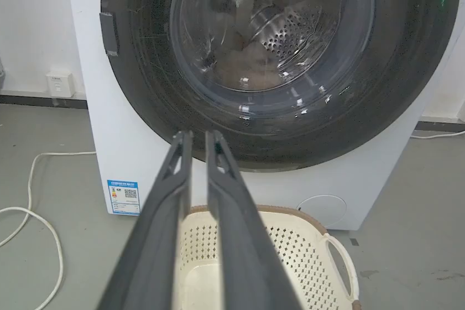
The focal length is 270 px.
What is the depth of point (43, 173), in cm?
82.7
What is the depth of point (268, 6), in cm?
42.9
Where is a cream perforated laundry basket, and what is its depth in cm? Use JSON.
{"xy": [303, 241], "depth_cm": 54.4}
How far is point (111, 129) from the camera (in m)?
0.53
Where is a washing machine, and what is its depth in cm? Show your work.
Location: (266, 35)
Edge pixels: (84, 79), (439, 79)
Span in pixels = 439 - 84 = 355 px
Actual span: about 60.8 cm
Depth = focal length * actual span / span in pixels = 270 * 60.8 / 355 = 46.2 cm
